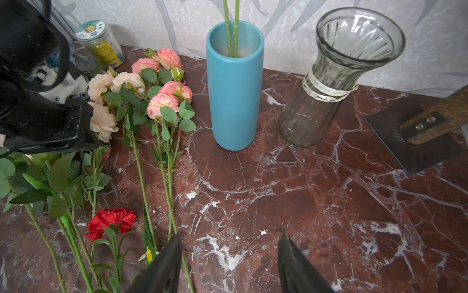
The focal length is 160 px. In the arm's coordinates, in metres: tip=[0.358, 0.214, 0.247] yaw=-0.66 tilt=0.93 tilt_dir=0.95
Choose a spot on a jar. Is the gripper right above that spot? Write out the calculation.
Jar: at (359, 39)
Going straight down, the gripper lands at: (235, 238)
Gap right in the image ≈ 0.177 m
Gap up in the image ≈ 0.231 m
Image right, in the arm's axes = (cos(yaw), sin(yaw)) = (cos(-0.66), sin(-0.66)) = (0.790, -0.613)
Image up, in the arm's axes = (-sin(yaw), cos(yaw)) = (0.613, 0.790)
Move = gap right × image right + gap up × image up = 0.177 × (0.790, -0.613) + 0.231 × (0.613, 0.790) = (0.281, 0.074) m
New position = tip + move = (0.358, 0.214) + (0.281, 0.074) = (0.639, 0.288) m
Distance to move = √(0.281² + 0.074²) = 0.291 m
Lined up (within 0.02 m)? 0.291 ≥ 0.02, so no
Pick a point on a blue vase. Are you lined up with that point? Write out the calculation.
Blue vase: at (234, 74)
Going straight down, the gripper lands at: (235, 238)
Gap right in the image ≈ 0.004 m
Gap up in the image ≈ 0.166 m
Image right, in the arm's axes = (cos(yaw), sin(yaw)) = (cos(-0.66), sin(-0.66)) = (0.790, -0.613)
Image up, in the arm's axes = (-sin(yaw), cos(yaw)) = (0.613, 0.790)
Move = gap right × image right + gap up × image up = 0.004 × (0.790, -0.613) + 0.166 × (0.613, 0.790) = (0.105, 0.129) m
New position = tip + move = (0.358, 0.214) + (0.105, 0.129) = (0.463, 0.343) m
Distance to move = √(0.105² + 0.129²) = 0.166 m
Lined up (within 0.02 m)? 0.166 ≥ 0.02, so no
